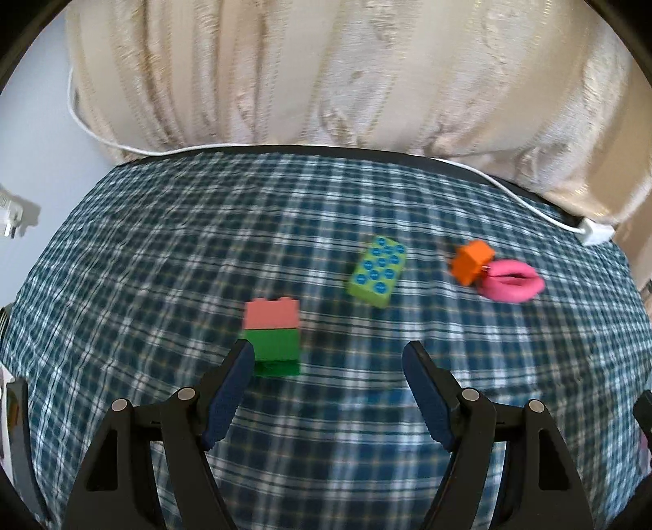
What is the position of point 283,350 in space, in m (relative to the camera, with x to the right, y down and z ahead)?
(-0.023, 0.040, 0.130)

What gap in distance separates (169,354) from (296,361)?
10.1 cm

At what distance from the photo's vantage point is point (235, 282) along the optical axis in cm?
19.3

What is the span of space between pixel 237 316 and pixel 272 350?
0.190ft

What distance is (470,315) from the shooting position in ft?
0.593

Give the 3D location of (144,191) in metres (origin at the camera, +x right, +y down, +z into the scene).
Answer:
(-0.266, -0.124, 0.281)

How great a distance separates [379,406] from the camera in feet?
0.450

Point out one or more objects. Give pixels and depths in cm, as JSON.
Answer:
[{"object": "orange brick", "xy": [473, 263], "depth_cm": 18.1}]

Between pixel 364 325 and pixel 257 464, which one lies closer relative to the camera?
pixel 257 464

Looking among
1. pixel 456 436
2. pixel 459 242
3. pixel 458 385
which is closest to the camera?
pixel 456 436

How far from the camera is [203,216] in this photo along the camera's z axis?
24.5 centimetres

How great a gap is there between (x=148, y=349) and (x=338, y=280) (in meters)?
0.162

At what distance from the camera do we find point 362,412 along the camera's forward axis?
13.5 cm

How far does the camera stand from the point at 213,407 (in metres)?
0.067

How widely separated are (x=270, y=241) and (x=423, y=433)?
0.195 metres

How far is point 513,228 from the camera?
25.9 centimetres

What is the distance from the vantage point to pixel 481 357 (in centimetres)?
15.7

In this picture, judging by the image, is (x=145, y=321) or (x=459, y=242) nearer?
(x=145, y=321)
